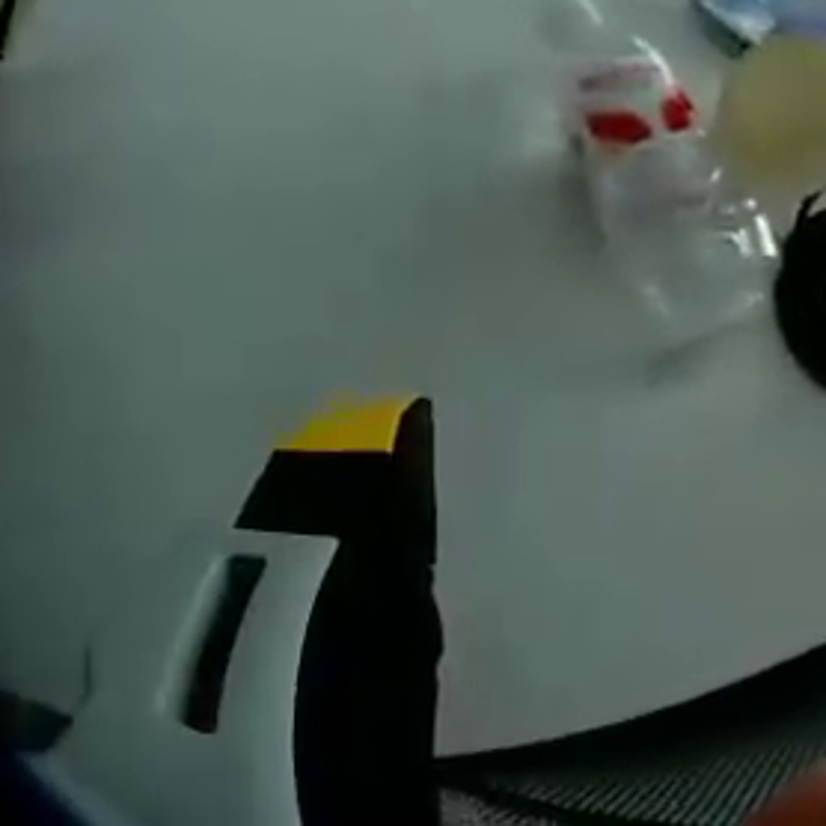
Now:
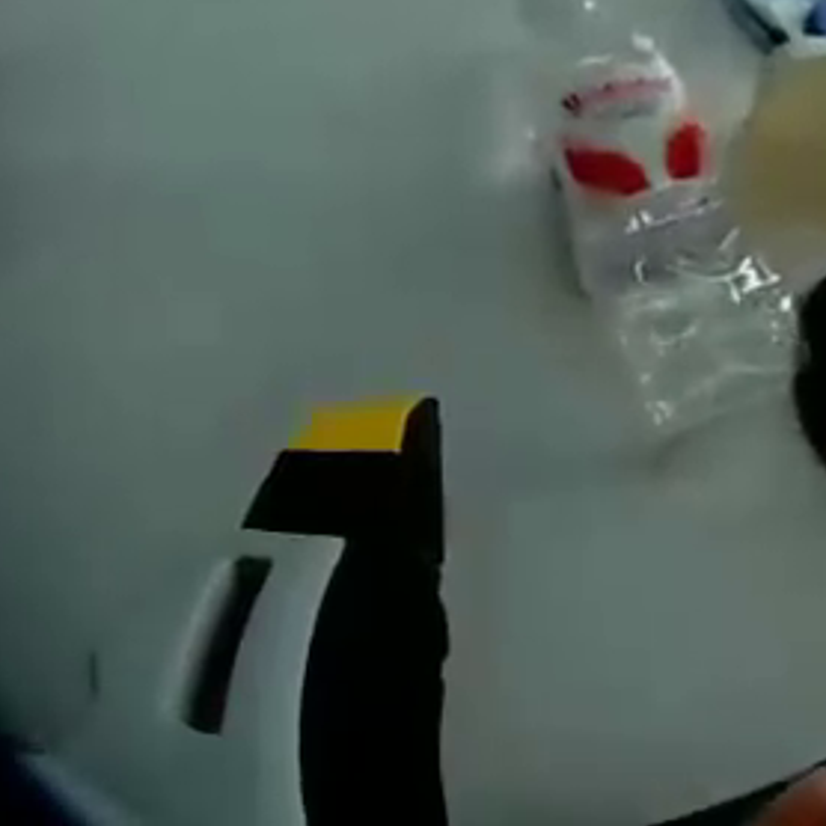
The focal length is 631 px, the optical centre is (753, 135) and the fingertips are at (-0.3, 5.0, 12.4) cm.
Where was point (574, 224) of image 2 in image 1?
[594, 176]
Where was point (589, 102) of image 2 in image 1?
[602, 81]
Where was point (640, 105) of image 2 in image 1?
[641, 81]
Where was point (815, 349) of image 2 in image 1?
[788, 282]
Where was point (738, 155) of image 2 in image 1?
[717, 136]
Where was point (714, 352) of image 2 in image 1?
[711, 277]
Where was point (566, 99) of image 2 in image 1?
[582, 81]
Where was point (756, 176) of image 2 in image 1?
[733, 150]
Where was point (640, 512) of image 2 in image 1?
[640, 420]
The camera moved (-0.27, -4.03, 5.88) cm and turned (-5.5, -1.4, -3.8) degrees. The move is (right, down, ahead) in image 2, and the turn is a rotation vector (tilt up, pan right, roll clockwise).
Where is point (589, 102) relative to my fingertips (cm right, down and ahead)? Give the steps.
In image 1: (602, 81)
Lens distortion: small
With the camera's turn undone = (602, 81) rotated by (5.5, 1.4, 3.8) degrees = (622, 10)
Disparity in y = 10 − 102 = -92 px
Pixels from centre = 10 − 135 = -125 px
Depth = (focal length × move down − pixels from centre × move ahead) ÷ disparity = (631 × (-4.03) − (-125) × 5.88) ÷ (-92) = (-2542.93 − (-735)) ÷ (-92) = -1807.93 ÷ (-92) = 19.7 cm
Right of the camera = (x − centre x) × depth ÷ focal length = (589 − 753) × 19.7 ÷ 631 = -5.1 cm
Down from the camera = (y − centre y) × depth ÷ focal length = (102 − 135) × 19.7 ÷ 631 = -1.0 cm
Offset = (right, down, depth) − fingertips = (-5.1, -1.0, 19.7) − (-0.3, 5.0, 12.4) = (-4.8, -6.0, 7.3) cm
Between the fingers? no
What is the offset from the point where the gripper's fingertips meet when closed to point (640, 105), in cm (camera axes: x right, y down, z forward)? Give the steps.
In image 1: (641, 81)
Lens distortion: small
With the camera's turn undone = (641, 81) rotated by (5.5, 1.4, 3.8) degrees = (661, 13)
Disparity in y = 13 − 105 = -92 px
Pixels from centre = 13 − 135 = -122 px
Depth = (focal length × move down − pixels from centre × move ahead) ÷ disparity = (631 × (-4.03) − (-122) × 5.88) ÷ (-92) = (-2542.93 − (-717.36)) ÷ (-92) = -1825.57 ÷ (-92) = 19.8 cm
Right of the camera = (x − centre x) × depth ÷ focal length = (640 − 753) × 19.8 ÷ 631 = -3.5 cm
Down from the camera = (y − centre y) × depth ÷ focal length = (105 − 135) × 19.8 ÷ 631 = -0.9 cm
Offset = (right, down, depth) − fingertips = (-3.5, -0.9, 19.8) − (-0.3, 5.0, 12.4) = (-3.2, -5.9, 7.4) cm
Between the fingers? no
